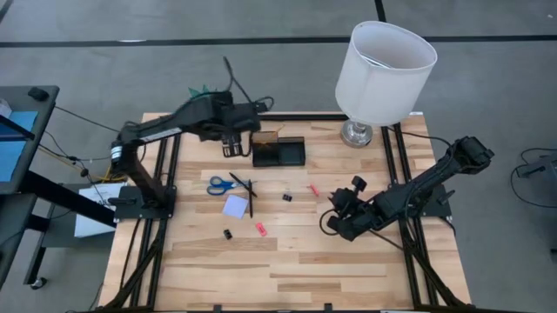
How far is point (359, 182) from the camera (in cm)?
86.1
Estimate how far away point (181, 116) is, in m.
0.617
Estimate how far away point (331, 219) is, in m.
0.852
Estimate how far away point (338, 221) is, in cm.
84.9
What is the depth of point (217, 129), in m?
0.625
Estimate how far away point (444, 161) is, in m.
0.660
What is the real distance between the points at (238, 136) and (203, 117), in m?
0.222
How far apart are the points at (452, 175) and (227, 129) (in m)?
0.539
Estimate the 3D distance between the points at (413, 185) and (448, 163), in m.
0.093
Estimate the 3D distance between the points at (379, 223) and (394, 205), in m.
0.065
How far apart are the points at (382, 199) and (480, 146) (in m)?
0.265
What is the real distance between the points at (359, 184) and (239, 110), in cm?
44.5
